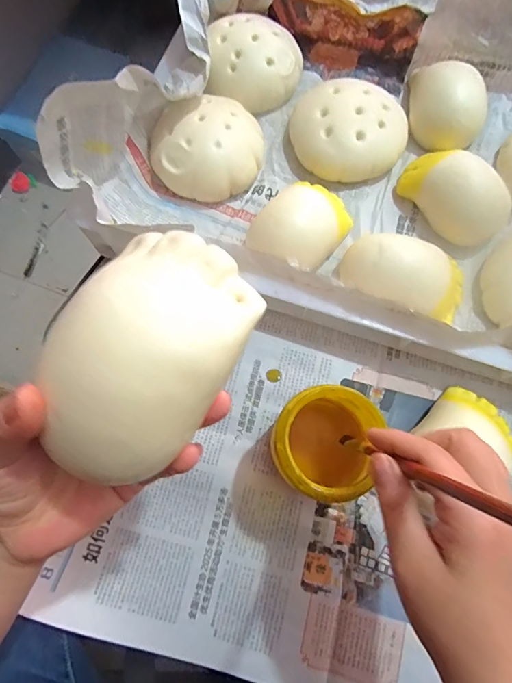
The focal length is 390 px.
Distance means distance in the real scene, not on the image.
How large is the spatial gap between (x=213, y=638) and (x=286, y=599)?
6.9 centimetres

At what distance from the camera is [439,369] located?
0.390 metres

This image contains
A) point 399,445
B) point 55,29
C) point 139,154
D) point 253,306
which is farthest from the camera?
point 55,29

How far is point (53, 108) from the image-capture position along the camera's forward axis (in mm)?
294

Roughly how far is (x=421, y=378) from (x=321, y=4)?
0.433 meters

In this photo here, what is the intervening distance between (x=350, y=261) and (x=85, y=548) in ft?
1.172

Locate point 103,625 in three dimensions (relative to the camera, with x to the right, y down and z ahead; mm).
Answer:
(-125, 233, 323)

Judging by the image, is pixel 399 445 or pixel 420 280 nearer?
pixel 399 445

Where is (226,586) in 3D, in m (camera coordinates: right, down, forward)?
(-0.025, 0.212, 0.340)

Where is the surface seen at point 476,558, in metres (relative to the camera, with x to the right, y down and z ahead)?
(0.102, 0.101, 0.182)

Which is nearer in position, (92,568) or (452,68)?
(92,568)

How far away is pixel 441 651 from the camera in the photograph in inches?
7.31

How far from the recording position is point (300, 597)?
13.22 inches

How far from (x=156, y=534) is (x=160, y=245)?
284 millimetres

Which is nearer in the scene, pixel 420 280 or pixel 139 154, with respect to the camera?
pixel 420 280

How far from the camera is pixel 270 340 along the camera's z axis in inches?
15.64

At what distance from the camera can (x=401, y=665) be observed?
0.320 metres

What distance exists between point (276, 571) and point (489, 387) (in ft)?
0.871

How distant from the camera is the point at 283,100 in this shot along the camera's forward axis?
46.7cm

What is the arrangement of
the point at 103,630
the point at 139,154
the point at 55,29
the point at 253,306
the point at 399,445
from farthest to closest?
the point at 55,29 > the point at 139,154 > the point at 103,630 > the point at 399,445 > the point at 253,306

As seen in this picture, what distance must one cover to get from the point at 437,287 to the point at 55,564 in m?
0.415

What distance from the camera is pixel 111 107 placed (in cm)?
34.0

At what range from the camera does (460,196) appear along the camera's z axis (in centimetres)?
39.4
